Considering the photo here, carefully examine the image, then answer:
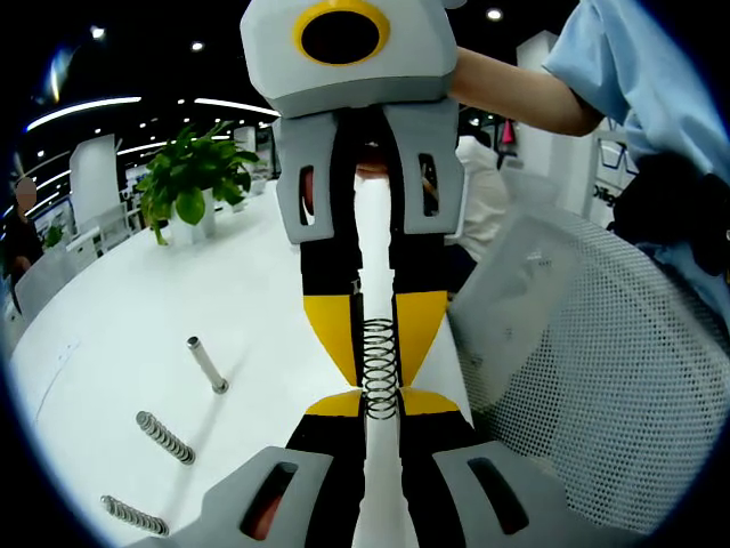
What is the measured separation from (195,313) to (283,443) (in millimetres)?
227

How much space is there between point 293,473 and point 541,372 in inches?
7.60

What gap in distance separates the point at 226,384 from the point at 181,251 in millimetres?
464

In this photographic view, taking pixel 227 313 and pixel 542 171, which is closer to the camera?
pixel 227 313

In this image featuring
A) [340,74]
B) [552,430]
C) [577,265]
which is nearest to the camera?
[340,74]

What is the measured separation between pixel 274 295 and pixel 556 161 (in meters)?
2.102

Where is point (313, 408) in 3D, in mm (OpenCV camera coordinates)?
(-24, 51, 83)

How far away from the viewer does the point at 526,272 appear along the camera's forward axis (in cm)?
19.9

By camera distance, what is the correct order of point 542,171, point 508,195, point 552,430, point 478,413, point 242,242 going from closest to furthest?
point 552,430, point 478,413, point 242,242, point 508,195, point 542,171

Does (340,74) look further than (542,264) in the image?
No

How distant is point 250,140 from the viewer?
15.275 ft

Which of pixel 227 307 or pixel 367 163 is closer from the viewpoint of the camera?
pixel 367 163

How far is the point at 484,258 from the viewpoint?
0.841 feet

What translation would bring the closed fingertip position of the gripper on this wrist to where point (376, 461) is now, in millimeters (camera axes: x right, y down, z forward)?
(-2, 67, 16)

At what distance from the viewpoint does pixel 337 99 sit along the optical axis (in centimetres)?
7.9

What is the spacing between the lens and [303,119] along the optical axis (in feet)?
0.293

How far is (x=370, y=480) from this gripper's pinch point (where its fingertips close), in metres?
0.074

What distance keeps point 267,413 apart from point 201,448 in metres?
0.069

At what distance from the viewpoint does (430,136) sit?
0.283ft

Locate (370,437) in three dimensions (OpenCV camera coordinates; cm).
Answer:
(-0.4, 11.6, 14.8)

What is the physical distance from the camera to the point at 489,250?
25.1cm

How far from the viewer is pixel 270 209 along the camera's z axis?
29.49 inches

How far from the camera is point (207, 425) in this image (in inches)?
5.35

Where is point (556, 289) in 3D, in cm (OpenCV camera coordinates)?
(15.5, 1.0, 16.6)

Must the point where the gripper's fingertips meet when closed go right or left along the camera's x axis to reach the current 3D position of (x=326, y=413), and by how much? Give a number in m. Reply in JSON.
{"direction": "left", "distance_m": 0.022}

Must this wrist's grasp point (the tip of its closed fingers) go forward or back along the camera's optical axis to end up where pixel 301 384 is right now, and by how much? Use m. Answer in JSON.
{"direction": "forward", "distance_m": 0.073}
